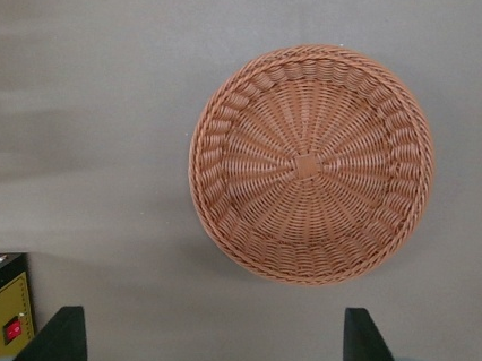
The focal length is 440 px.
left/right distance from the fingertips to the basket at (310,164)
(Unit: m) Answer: 0.091 meters to the right
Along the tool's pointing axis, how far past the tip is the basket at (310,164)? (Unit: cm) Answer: approximately 40.8 centimeters
